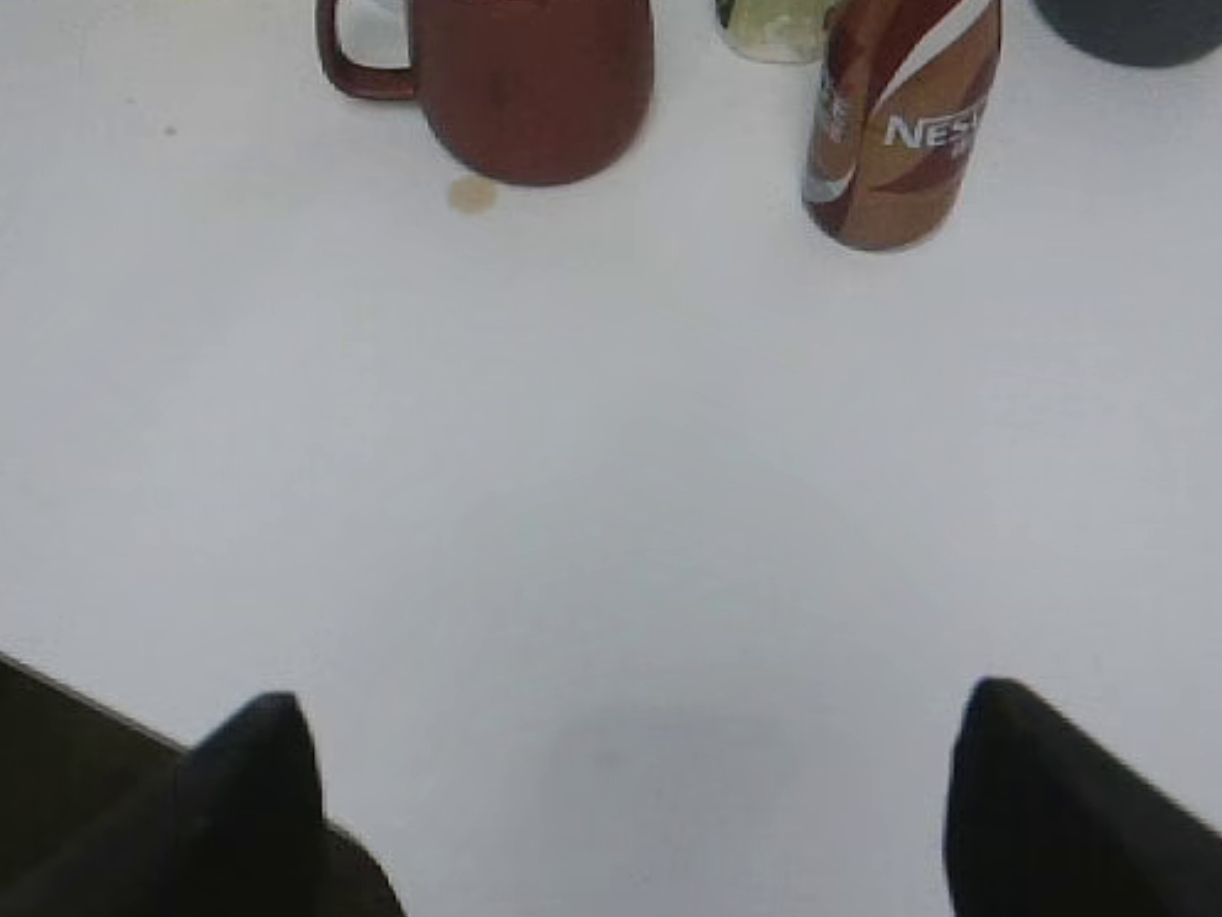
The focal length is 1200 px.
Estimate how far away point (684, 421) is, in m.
0.41
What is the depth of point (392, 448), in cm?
40.0
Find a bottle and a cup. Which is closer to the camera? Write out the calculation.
Bottle: pixel (913, 47), depth ≈ 36.3 cm
Cup: pixel (532, 77), depth ≈ 40.7 cm
Comparison: 36.3 < 40.7
Closer to the camera: bottle
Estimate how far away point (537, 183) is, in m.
0.45
